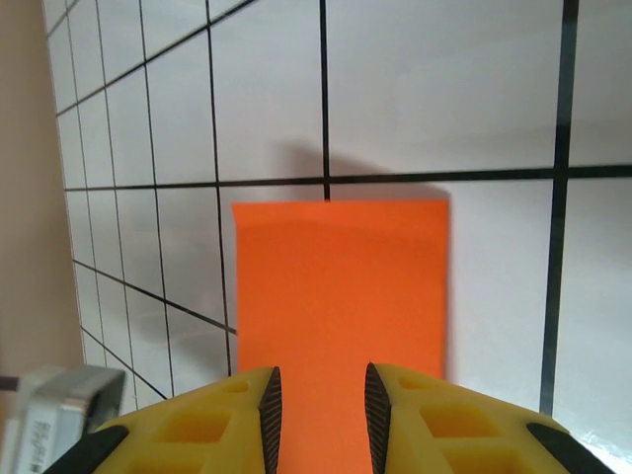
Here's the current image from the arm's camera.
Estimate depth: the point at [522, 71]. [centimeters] 12.4 centimeters
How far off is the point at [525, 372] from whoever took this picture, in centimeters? 13.5 centimeters
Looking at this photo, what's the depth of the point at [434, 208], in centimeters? 15.1 centimeters
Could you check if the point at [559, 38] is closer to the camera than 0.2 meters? Yep
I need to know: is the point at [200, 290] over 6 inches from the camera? Yep
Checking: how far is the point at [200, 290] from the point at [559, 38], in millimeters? 259 millimeters
